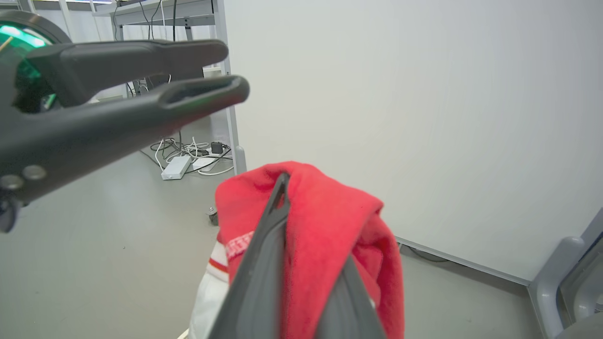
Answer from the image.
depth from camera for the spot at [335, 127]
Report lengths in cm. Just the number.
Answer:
64.5
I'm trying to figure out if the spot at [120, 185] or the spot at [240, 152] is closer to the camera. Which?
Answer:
spot at [240, 152]
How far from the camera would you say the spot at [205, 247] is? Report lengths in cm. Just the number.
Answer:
75.4
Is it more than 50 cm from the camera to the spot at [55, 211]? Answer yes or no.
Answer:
yes
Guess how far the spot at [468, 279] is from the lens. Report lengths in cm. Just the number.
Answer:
64.8
